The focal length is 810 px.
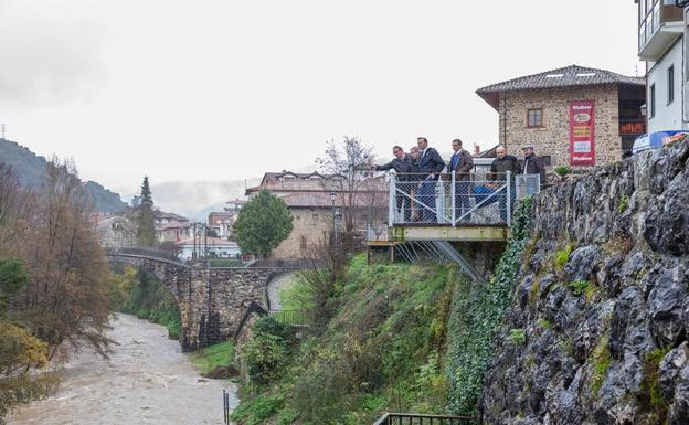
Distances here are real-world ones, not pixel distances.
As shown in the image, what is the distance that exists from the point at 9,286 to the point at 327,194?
1853 inches

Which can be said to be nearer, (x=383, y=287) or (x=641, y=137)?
(x=641, y=137)

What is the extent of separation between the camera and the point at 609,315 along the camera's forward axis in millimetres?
6812

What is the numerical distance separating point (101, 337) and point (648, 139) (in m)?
34.0

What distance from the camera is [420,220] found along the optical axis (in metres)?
13.6

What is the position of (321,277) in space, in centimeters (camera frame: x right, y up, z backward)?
(-83, -230, -2859)

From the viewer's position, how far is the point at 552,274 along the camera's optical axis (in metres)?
9.34

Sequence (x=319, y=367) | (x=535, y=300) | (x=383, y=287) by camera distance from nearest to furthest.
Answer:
(x=535, y=300) < (x=319, y=367) < (x=383, y=287)

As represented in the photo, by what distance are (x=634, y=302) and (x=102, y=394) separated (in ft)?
97.3

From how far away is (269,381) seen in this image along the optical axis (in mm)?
27906

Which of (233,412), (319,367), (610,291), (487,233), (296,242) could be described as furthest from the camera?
(296,242)

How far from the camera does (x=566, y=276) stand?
8.62 metres

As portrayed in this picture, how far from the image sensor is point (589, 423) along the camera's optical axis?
648 centimetres

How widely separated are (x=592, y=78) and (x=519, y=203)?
67.0 feet

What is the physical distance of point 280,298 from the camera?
144ft

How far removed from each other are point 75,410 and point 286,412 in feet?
37.6

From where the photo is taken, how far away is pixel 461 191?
44.0 feet

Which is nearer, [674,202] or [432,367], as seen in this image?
[674,202]

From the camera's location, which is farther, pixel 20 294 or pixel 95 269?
pixel 95 269

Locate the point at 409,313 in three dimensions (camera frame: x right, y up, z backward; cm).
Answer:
(149, -233, -1856)

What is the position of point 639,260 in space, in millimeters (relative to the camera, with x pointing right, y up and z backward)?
(2349, -385, -6426)

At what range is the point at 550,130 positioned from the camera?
32.0 metres

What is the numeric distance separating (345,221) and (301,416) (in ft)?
73.8
